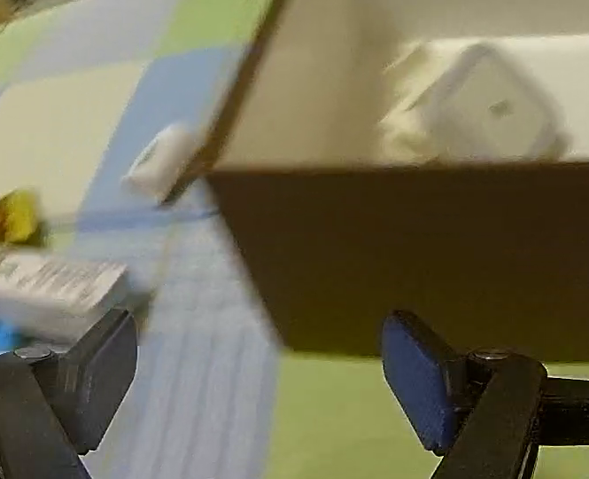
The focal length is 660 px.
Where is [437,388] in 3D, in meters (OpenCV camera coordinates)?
(0.023, 0.024, 0.102)

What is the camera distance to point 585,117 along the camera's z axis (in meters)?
0.355

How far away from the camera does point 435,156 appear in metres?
0.345

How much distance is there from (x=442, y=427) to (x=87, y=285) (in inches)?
10.22

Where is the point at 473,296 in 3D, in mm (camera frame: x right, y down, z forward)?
(66, 22, 241)

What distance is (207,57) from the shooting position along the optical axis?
49.2cm

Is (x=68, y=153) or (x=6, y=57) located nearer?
(x=68, y=153)

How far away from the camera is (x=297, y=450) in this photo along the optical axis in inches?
10.85

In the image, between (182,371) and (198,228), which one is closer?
(182,371)

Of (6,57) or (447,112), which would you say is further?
(6,57)

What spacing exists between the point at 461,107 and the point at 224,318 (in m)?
0.158

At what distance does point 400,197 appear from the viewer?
207 mm

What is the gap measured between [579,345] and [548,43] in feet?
0.771

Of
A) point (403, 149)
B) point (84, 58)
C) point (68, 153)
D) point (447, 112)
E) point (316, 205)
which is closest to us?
point (316, 205)

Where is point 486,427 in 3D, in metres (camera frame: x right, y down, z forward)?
(0.024, 0.024, 0.078)

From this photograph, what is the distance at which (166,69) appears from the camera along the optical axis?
19.51 inches

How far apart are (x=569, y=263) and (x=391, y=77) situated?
0.187 meters

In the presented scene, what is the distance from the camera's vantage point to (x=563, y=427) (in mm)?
89

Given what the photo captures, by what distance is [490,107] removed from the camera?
1.052ft

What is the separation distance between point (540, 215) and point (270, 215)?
0.091m

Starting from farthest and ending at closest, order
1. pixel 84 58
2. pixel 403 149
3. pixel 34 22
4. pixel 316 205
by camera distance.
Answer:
1. pixel 34 22
2. pixel 84 58
3. pixel 403 149
4. pixel 316 205

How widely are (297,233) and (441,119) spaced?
0.391 ft

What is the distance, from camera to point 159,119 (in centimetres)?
45.6
